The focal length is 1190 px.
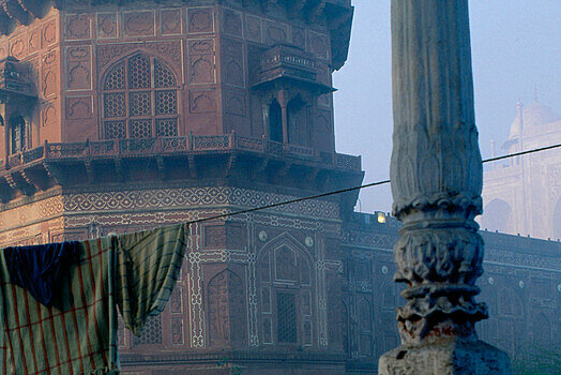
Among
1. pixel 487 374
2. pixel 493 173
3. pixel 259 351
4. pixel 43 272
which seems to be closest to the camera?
pixel 487 374

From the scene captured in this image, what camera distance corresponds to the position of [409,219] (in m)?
5.58

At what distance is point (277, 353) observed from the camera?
979 inches

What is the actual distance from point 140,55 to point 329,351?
7.60m

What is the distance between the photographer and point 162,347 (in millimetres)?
24158

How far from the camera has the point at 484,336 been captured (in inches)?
1362

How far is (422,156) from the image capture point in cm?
553

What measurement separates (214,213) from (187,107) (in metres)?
2.39

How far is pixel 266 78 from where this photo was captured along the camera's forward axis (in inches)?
1005

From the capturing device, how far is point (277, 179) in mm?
25894

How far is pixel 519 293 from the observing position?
39.4 meters

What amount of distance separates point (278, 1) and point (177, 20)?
2.59 metres

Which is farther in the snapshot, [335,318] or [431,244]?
[335,318]

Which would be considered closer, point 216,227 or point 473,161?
point 473,161

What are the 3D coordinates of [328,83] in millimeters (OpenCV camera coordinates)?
(1099, -2412, 27423)

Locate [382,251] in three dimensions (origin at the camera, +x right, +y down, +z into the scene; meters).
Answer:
(2.73, 1.70, 32.17)

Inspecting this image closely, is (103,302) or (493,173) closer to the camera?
(103,302)

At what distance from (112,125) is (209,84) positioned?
2224 mm

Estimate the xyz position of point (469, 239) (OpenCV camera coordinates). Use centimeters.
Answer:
(85, 23, 544)

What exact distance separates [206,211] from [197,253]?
88 centimetres

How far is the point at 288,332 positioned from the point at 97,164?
5.39m

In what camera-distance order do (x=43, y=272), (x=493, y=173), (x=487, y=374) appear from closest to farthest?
(x=487, y=374)
(x=43, y=272)
(x=493, y=173)

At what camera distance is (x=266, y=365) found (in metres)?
24.6
